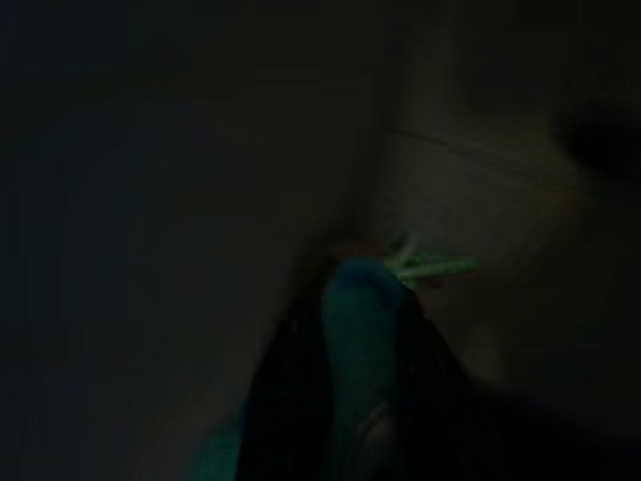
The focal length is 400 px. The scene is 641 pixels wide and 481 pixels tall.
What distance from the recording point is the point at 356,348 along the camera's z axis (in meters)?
0.083

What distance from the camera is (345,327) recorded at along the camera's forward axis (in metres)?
0.087

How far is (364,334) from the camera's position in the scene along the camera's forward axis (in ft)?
0.281

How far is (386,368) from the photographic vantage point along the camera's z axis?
8.1 cm

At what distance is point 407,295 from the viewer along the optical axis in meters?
0.100

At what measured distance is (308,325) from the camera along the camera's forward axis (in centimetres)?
8.7
